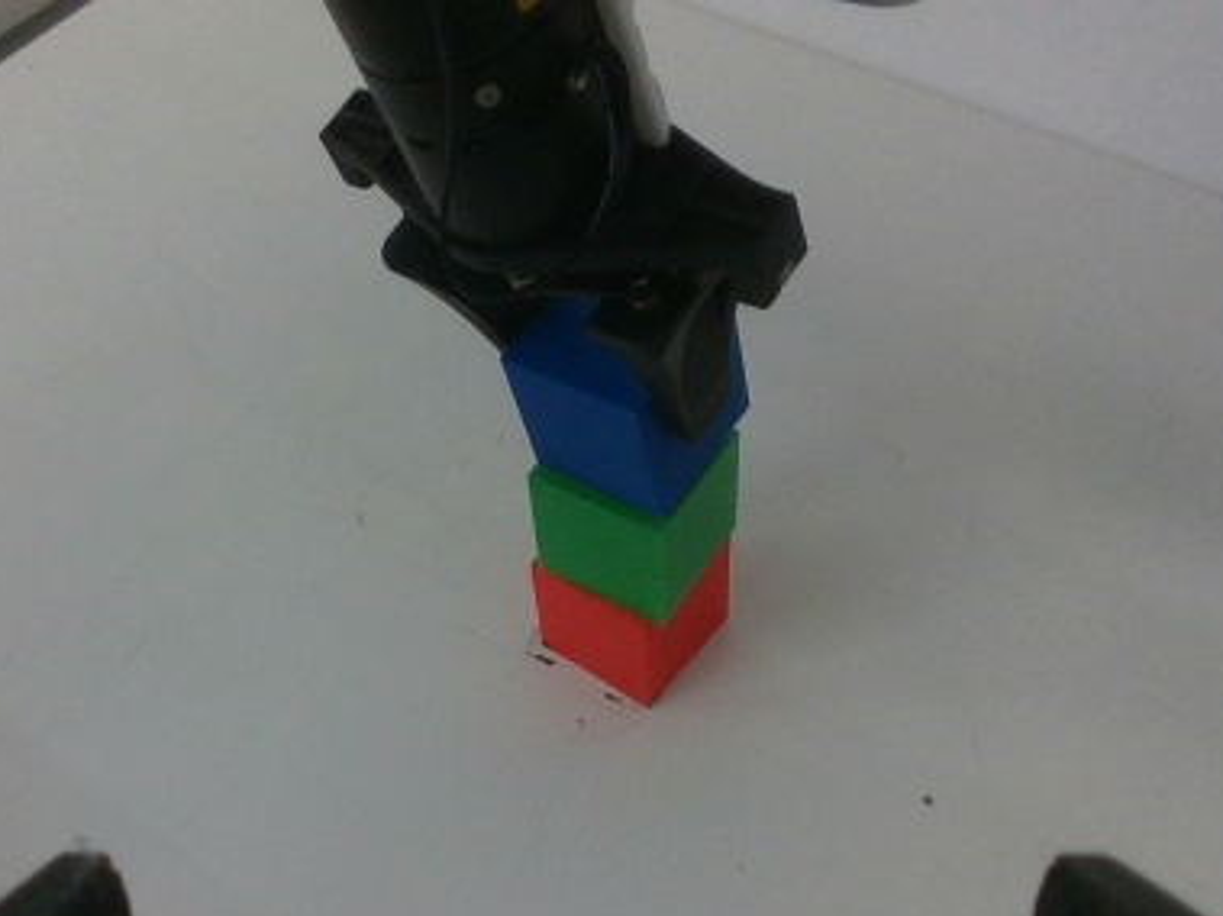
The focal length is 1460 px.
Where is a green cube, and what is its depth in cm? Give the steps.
Position in the image: (621, 549)
Opposite edges: (539, 554), (733, 522)
Span in the image = sqrt((733 - 539)^2 + (554 - 522)^2) = 197 px
Actual span ≈ 6.5 cm
Distance = focal length * actual span / span in the image = 1460 * 6.5 / 197 = 48.2 cm
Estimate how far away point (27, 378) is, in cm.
65.1
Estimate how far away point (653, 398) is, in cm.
39.7
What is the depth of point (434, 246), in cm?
39.4
